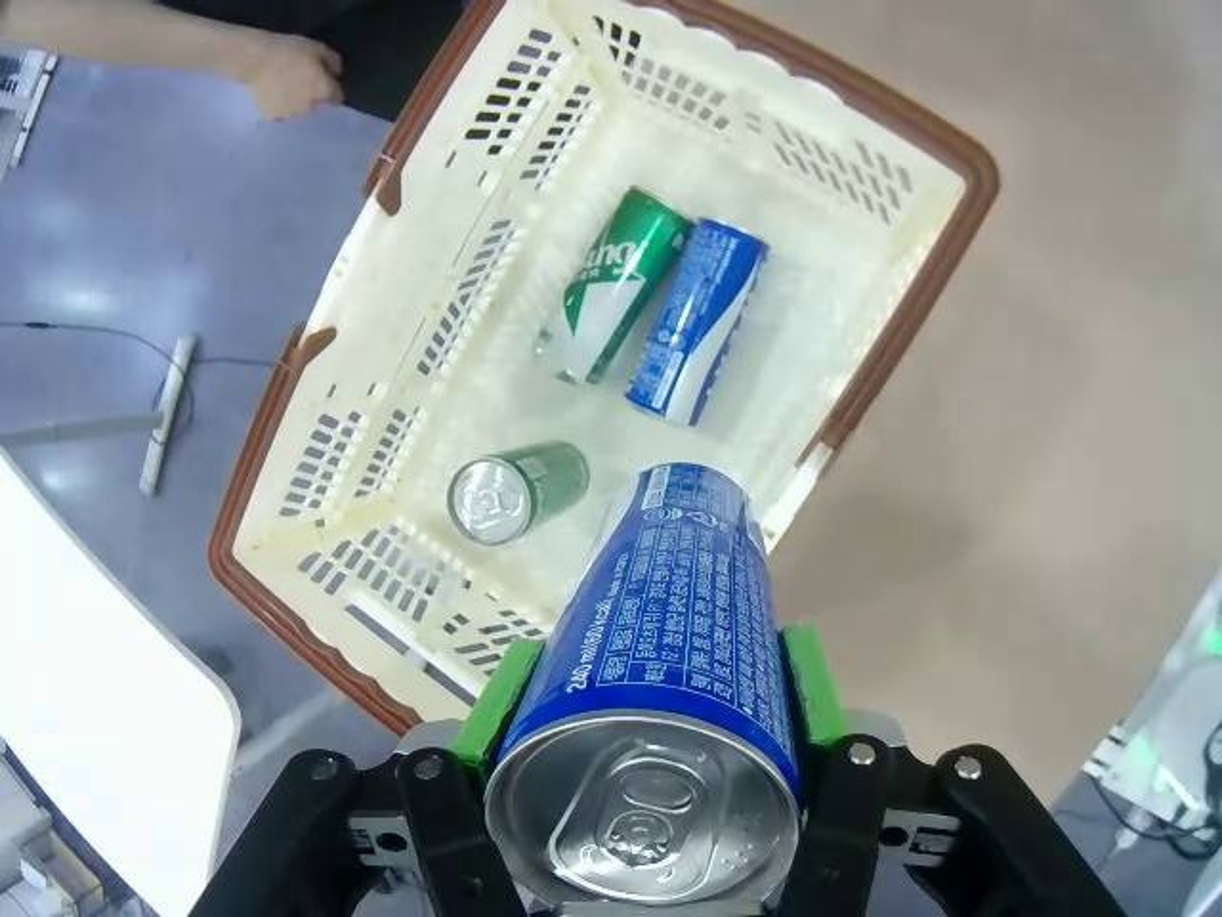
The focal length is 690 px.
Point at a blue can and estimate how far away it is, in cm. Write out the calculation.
Location: (699, 318)
Edges: (657, 414), (734, 228)
Size in pixels = √((734 - 657)² + (414 - 228)²) = 201 px
True size ≈ 12.6 cm
Depth = focal length × true size / size in pixels = 690 × 12.6 / 201 = 43.3 cm
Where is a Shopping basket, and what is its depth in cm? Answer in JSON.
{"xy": [900, 182], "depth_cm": 30.5}
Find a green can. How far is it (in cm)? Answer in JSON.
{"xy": [615, 283], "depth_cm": 43.0}
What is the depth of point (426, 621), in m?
0.425
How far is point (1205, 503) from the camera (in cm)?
39.0
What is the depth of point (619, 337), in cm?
45.0
